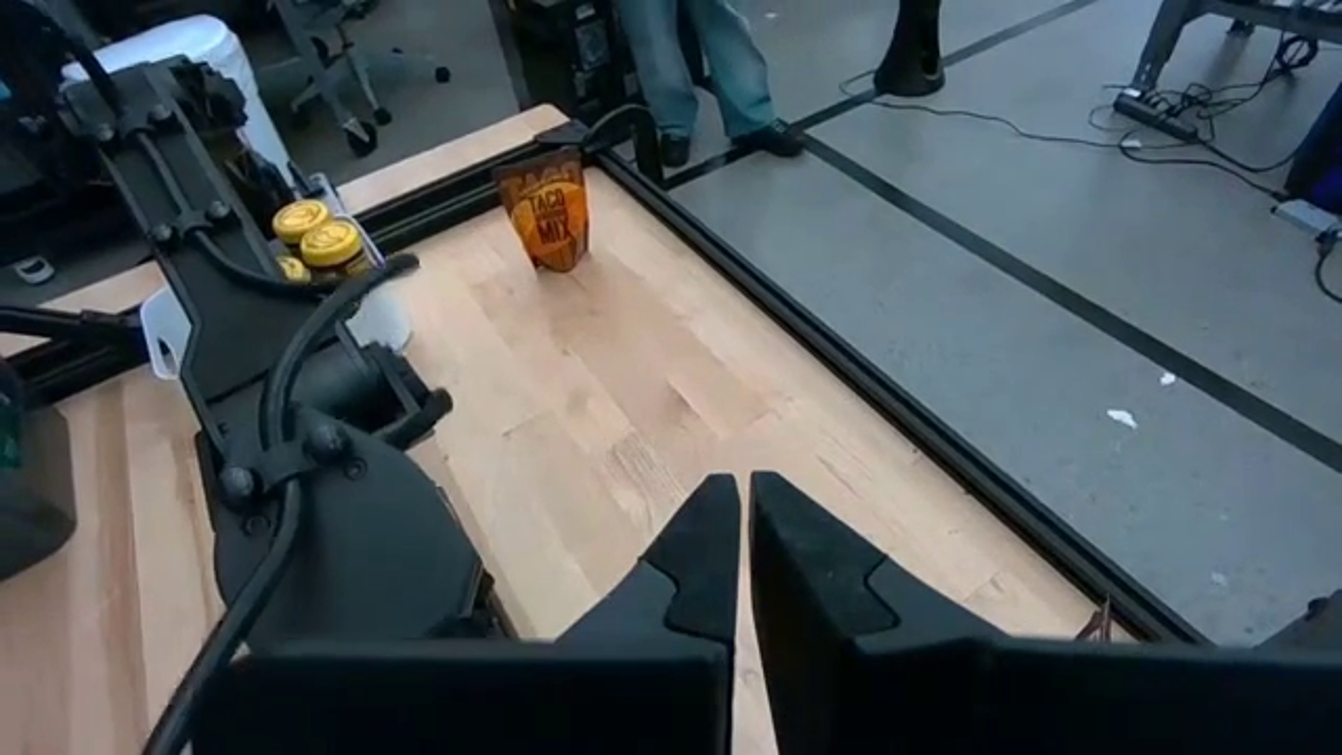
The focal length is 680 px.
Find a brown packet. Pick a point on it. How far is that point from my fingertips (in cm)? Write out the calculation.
Where the fingertips would meet: at (739, 495), depth ≈ 10.9 cm
Brown packet: at (542, 187), depth ≈ 62.1 cm
Ahead = object depth − fingertip depth = 62.1 − 10.9 = 51.2 cm
Right of the fingertips ≈ -13.0 cm
Down from the fingertips ≈ -19.4 cm
Total distance = √(ahead² + right² + down²) = √(51.2² + (-13.0)² + (-19.4)²) = 56.3 cm
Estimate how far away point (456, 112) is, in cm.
274.4
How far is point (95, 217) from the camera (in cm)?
238.5
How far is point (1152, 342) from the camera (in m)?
1.602
